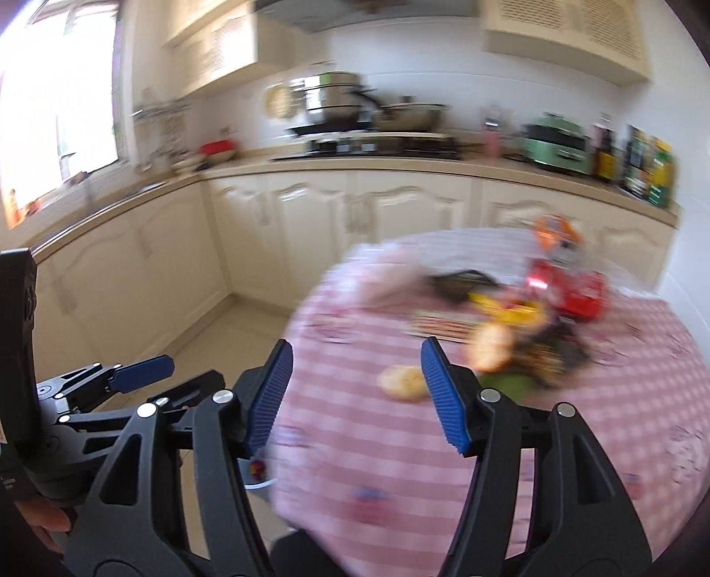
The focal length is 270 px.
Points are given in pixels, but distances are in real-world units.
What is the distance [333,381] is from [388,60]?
4.805 feet

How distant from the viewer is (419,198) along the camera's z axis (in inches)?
32.89

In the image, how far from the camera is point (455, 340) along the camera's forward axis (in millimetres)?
244

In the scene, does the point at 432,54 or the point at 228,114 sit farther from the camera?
the point at 228,114

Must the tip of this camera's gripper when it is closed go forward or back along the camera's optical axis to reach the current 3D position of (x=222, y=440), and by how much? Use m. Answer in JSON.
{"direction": "back", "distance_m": 0.074}

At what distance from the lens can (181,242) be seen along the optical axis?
112.8cm

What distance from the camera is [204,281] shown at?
1.303 m

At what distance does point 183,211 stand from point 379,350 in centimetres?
126.7

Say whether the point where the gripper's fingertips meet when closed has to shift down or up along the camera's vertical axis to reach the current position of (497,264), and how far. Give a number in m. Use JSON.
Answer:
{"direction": "up", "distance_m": 0.050}

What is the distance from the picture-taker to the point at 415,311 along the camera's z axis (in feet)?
0.944

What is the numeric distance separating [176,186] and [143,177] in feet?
1.893

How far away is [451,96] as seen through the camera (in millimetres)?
1060

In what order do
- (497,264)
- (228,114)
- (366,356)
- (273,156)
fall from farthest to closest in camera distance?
(228,114), (273,156), (497,264), (366,356)

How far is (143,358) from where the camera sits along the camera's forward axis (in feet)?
3.130

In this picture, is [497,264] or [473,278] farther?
[497,264]

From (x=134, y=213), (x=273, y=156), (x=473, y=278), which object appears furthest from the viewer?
(x=273, y=156)

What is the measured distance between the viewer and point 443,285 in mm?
303

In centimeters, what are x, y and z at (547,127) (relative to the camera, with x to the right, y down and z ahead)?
(64.1, -49.1, 65.6)

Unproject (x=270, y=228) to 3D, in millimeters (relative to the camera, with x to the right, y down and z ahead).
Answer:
(-376, -195, 1147)

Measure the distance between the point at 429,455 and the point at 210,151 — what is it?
6.388 ft

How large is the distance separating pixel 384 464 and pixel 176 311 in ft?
4.443

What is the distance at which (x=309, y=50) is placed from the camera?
3.851 ft

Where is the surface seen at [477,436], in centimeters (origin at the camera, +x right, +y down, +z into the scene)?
(3.3, 4.5, 6.0)

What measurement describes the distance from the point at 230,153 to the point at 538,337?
197.7 centimetres

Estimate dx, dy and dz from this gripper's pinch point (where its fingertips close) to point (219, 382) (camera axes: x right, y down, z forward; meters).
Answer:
(-0.084, 0.029, 0.011)

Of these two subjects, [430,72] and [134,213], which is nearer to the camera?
[134,213]

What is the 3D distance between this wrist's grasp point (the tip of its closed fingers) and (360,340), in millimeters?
129
